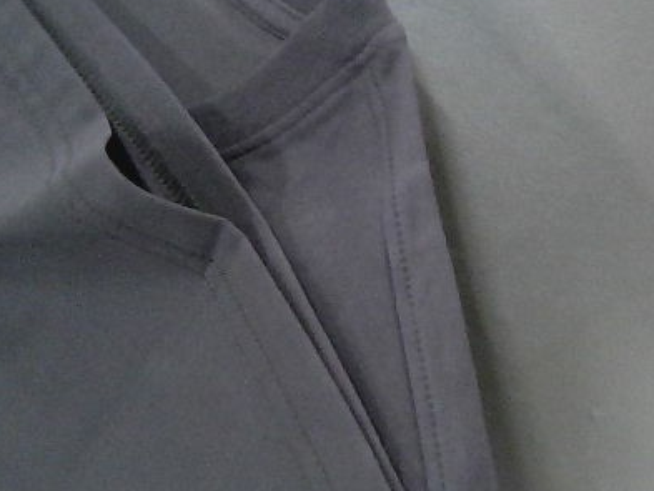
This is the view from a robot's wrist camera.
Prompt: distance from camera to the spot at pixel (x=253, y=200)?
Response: approx. 223 mm

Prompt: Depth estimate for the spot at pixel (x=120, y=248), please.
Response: approx. 226 mm

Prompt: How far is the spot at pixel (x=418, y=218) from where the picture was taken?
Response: approx. 204 mm

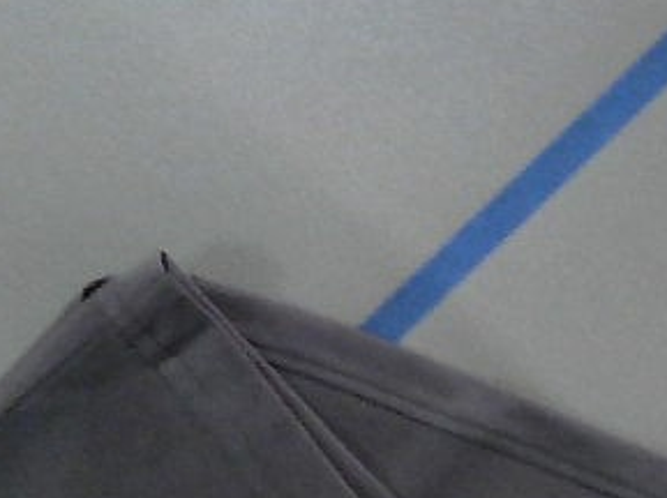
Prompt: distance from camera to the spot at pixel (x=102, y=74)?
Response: approx. 293 mm

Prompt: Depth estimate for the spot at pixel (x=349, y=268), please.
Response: approx. 273 mm

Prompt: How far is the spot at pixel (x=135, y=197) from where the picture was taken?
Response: approx. 286 mm

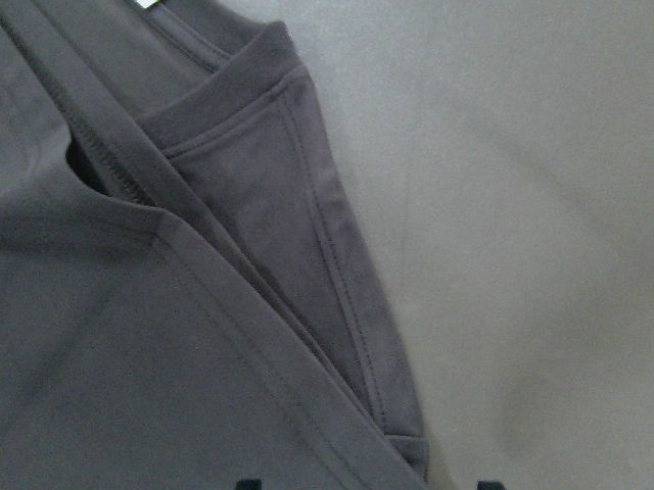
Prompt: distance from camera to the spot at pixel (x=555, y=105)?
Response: approx. 157 mm

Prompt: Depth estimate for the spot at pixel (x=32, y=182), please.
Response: approx. 179 mm

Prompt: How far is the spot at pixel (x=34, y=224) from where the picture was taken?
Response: approx. 180 mm

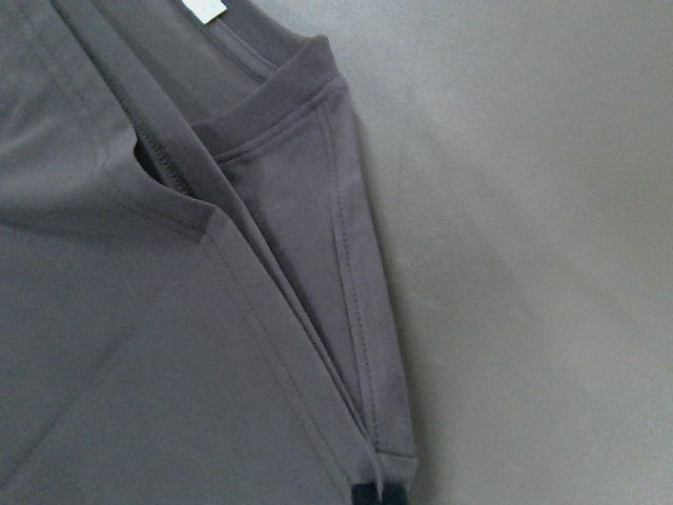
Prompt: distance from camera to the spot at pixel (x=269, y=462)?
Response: approx. 189 mm

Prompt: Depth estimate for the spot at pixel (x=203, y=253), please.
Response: approx. 210 mm

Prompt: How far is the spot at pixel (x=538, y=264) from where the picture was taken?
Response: approx. 190 mm

